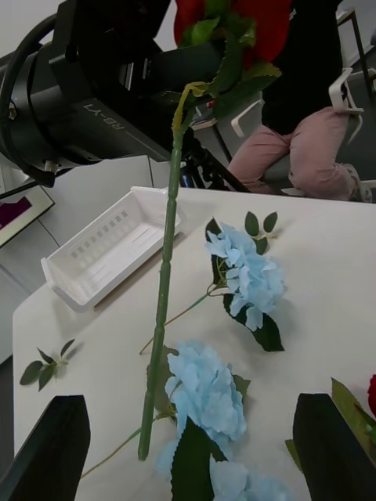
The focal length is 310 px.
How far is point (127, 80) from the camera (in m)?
0.195
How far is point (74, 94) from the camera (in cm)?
17.1
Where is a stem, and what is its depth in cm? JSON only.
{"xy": [196, 303], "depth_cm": 56.6}
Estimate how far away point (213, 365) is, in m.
0.368
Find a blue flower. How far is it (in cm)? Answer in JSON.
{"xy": [252, 280], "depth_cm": 39.9}
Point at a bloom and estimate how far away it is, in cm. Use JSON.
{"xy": [200, 385], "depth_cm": 33.1}
